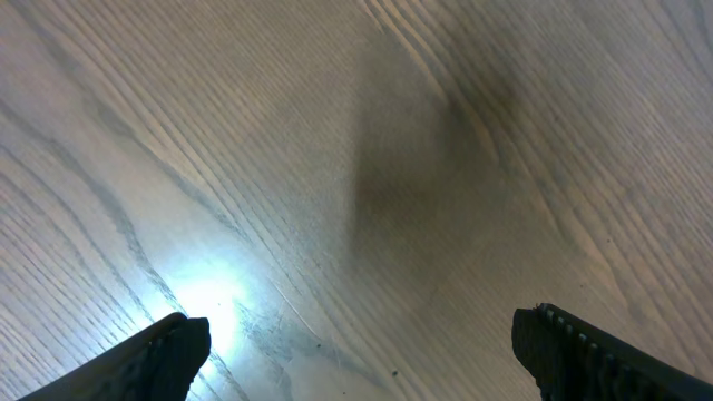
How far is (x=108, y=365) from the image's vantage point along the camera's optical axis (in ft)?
0.209

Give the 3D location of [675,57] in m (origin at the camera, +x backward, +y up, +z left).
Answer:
(-0.310, 0.125, -0.274)

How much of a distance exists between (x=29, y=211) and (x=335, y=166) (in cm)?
21.1

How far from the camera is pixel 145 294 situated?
25.0 centimetres

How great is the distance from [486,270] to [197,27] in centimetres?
28.2

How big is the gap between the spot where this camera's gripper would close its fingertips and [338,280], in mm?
173

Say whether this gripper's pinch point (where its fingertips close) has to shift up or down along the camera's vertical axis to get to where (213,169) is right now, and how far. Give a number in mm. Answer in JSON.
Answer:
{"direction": "up", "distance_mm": 56}

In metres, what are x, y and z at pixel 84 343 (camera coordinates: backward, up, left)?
(-0.244, -0.097, 0.188)

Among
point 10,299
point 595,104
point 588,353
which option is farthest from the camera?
point 595,104

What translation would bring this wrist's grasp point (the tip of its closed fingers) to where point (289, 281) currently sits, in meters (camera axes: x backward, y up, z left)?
(-0.166, -0.024, 0.050)

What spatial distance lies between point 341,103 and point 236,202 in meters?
0.106

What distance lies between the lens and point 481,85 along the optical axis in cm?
28.7

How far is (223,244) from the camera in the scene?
0.257m

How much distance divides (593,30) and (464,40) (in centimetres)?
11.6

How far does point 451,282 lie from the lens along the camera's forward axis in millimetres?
276

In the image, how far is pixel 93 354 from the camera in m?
0.244

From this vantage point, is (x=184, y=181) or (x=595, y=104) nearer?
(x=184, y=181)

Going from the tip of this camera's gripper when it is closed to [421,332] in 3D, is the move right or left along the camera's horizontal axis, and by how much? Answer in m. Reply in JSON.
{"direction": "right", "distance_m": 0.048}

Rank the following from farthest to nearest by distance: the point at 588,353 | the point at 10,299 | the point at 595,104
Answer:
the point at 595,104, the point at 10,299, the point at 588,353

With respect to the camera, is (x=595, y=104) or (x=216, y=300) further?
(x=595, y=104)

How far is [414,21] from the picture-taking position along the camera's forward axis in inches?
11.14

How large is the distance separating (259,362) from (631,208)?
1.045 feet

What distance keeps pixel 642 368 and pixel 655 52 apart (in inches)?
14.06

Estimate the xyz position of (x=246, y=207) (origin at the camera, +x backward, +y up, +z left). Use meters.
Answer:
(-0.260, -0.005, 0.081)

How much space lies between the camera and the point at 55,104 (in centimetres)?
24.9

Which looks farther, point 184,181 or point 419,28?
point 419,28

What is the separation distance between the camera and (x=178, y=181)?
256mm
